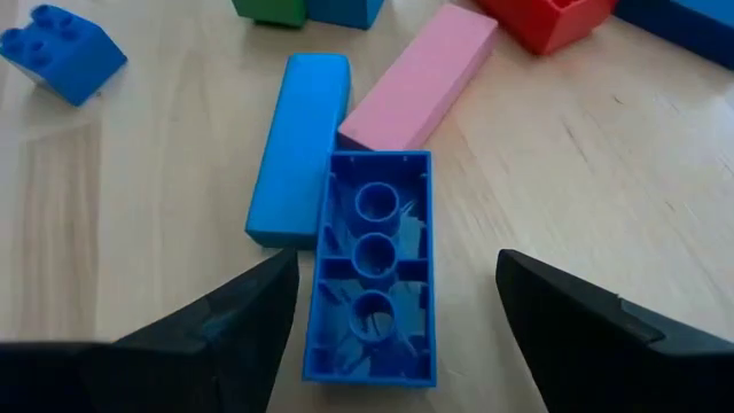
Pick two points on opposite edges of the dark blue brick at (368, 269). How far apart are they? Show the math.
True size ~ 3.1 cm
Endpoints: (315, 269), (431, 269)
Size in the image = 431 - 315 = 116 px
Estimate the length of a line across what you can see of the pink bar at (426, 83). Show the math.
True size ~ 2.6 cm
Endpoints: (397, 59), (451, 104)
Size in the image = sqrt((451 - 397)**2 + (104 - 59)**2) = 70 px
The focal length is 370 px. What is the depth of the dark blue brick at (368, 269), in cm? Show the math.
Distance from the camera = focal length * true size / size in the image = 370 * 3.1 / 116 = 9.9 cm
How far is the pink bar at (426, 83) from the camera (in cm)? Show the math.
Distance from the camera = focal length * true size / size in the image = 370 * 2.6 / 70 = 13.7 cm
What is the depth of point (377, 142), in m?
0.12
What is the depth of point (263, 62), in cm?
16.6
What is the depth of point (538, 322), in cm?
8.9
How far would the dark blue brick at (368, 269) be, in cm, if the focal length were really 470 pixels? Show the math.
Distance from the camera = focal length * true size / size in the image = 470 * 3.1 / 116 = 12.6 cm
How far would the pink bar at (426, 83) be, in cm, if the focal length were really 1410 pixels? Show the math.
Distance from the camera = focal length * true size / size in the image = 1410 * 2.6 / 70 = 52.4 cm
